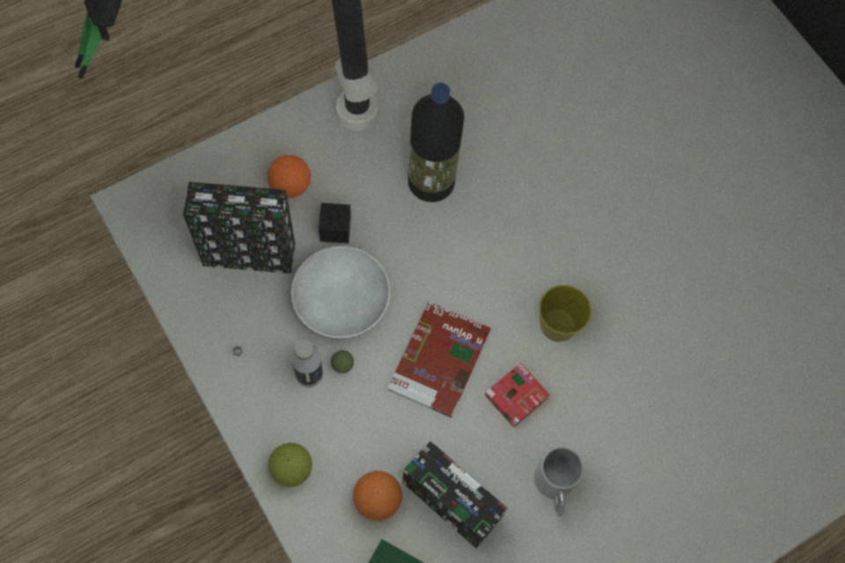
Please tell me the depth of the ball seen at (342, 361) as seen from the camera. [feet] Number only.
6.0
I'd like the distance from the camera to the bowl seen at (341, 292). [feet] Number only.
6.2
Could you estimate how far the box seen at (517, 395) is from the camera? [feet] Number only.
6.0
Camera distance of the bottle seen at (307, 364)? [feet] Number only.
5.7
